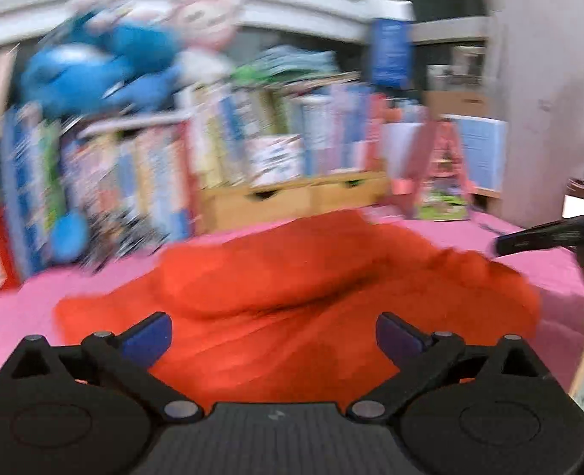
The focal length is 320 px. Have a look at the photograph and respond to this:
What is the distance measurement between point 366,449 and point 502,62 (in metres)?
0.879

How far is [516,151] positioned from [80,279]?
94.3 cm

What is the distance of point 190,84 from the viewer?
1.806ft

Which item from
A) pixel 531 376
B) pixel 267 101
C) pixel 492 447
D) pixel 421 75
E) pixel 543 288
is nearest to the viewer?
pixel 492 447

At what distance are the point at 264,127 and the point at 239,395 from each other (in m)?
0.572

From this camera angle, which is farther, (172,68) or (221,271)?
(172,68)

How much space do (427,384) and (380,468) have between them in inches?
1.14

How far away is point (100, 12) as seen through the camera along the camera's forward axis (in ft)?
1.188

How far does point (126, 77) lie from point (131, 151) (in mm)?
139

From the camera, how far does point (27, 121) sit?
34.0cm

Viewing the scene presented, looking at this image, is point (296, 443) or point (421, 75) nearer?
point (296, 443)

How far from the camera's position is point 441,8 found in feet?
2.414

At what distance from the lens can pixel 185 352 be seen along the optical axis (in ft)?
0.720

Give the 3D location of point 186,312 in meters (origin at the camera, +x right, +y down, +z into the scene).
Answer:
(-0.087, 0.062, 0.248)

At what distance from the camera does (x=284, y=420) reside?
2.05 inches

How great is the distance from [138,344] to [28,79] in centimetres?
53.8

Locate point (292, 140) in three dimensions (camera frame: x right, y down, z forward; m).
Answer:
(0.002, -0.196, 0.625)

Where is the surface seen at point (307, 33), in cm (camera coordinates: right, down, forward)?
(5.0, -57.1, 76.3)

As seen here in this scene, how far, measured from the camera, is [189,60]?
0.552 meters

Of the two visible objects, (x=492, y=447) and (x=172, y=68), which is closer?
(x=492, y=447)

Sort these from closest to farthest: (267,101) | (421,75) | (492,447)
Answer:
(492,447), (267,101), (421,75)

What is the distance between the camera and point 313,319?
255 millimetres

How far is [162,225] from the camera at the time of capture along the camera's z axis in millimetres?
556
